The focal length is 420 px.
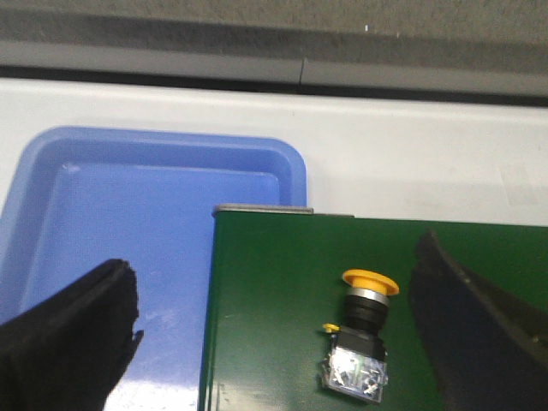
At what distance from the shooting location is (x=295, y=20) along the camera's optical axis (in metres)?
0.398

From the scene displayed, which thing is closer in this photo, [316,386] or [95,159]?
[316,386]

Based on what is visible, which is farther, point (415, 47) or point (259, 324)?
point (415, 47)

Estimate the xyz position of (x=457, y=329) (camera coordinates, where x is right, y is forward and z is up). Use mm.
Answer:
(39, 90, -30)

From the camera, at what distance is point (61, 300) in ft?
0.271

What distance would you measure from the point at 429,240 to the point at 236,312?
0.705ft

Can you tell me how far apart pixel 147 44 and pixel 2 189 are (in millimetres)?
193

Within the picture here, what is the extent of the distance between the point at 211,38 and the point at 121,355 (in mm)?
353

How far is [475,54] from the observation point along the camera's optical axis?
0.416 m

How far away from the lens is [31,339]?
0.226 feet

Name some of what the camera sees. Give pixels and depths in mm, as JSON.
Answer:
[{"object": "button", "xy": [363, 329], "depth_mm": 272}, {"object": "blue tray", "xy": [153, 213], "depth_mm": 394}, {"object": "green conveyor belt", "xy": [274, 308], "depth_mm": 299}]

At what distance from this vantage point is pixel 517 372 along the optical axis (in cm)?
7.1

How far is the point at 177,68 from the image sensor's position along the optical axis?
448 mm

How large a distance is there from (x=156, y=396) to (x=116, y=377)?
0.256 meters

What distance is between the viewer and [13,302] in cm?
34.5

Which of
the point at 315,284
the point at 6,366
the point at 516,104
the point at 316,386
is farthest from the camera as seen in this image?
the point at 516,104

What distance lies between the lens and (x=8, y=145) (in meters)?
0.419

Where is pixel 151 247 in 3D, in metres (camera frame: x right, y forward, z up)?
(-0.111, 0.379, -0.055)
